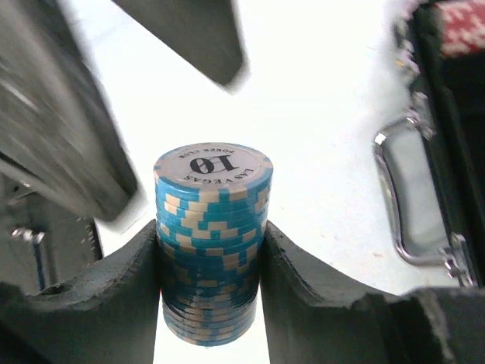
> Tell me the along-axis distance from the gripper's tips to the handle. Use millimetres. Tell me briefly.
The handle: 128mm.
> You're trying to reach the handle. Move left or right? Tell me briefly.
My answer: right.
